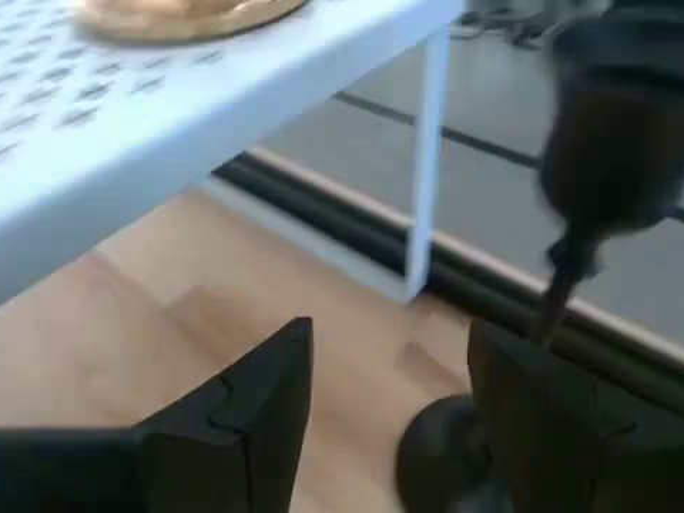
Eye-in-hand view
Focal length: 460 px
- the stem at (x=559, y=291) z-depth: 10.0 cm.
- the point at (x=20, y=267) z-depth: 7.4 cm.
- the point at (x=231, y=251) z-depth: 28.4 cm.
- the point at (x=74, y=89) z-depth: 10.1 cm.
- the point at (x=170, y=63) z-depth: 10.7 cm.
